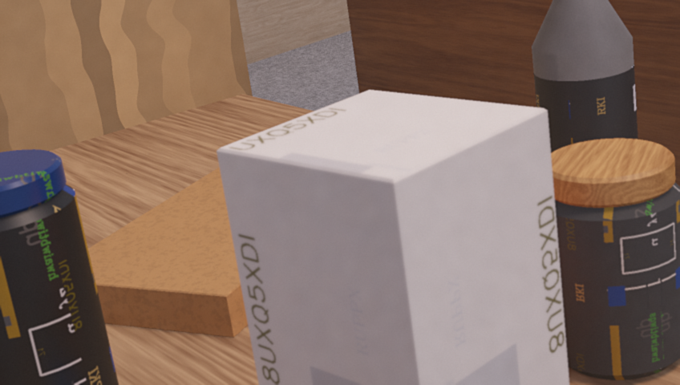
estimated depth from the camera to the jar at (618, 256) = 0.54 m
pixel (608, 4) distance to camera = 0.73 m
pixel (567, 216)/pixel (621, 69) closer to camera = pixel (567, 216)
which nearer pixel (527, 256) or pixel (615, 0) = pixel (527, 256)
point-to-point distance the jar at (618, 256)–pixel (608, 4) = 0.24 m
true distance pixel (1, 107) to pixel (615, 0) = 0.59 m
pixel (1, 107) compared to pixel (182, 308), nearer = pixel (182, 308)
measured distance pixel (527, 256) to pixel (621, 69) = 0.41 m
